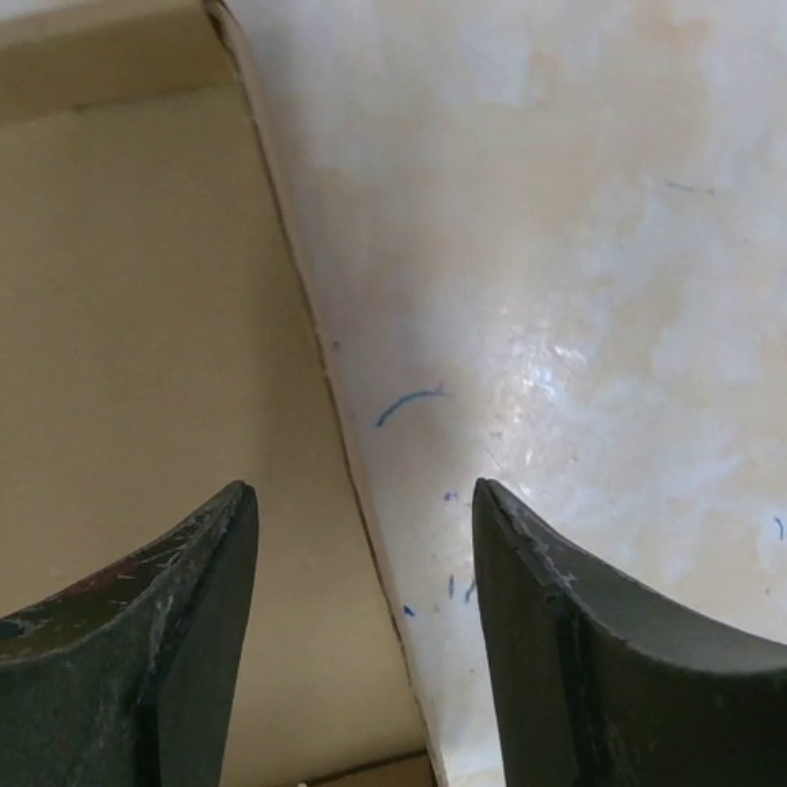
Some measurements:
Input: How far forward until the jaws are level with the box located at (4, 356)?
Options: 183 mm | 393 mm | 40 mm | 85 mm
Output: 40 mm
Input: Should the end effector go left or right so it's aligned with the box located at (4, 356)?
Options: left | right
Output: left
